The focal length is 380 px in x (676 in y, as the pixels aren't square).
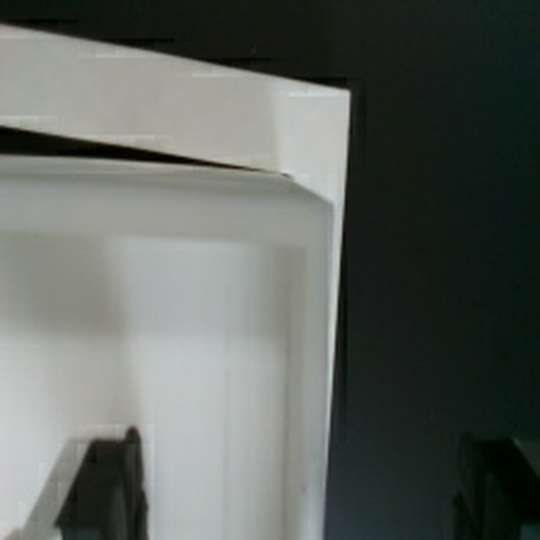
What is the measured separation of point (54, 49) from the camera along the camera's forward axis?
0.138m

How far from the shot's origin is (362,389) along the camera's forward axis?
187 mm

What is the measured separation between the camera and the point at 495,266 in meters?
0.186

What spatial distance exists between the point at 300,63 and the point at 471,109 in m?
0.082

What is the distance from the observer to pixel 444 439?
0.630 feet

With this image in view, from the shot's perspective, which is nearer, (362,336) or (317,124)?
(317,124)

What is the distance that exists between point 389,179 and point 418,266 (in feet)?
0.091

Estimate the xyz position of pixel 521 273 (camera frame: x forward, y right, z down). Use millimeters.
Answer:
(187, 122, 2)

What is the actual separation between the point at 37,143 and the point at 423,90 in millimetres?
162

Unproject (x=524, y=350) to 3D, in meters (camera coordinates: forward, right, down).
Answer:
(0.191, 0.125, 0.024)

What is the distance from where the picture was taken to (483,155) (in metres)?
0.181

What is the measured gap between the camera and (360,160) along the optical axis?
177mm

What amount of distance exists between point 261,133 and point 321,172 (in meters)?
0.025

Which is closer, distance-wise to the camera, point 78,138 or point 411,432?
point 78,138

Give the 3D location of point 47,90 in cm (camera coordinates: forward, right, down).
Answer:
(13.9, -8.2, -3.6)

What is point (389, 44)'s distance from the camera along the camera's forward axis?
17.4 cm

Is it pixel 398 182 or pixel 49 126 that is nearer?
pixel 49 126

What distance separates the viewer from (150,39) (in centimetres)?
16.6

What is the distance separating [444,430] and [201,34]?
158 mm

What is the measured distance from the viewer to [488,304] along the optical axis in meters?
0.187

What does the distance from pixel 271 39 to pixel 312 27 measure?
0.061ft
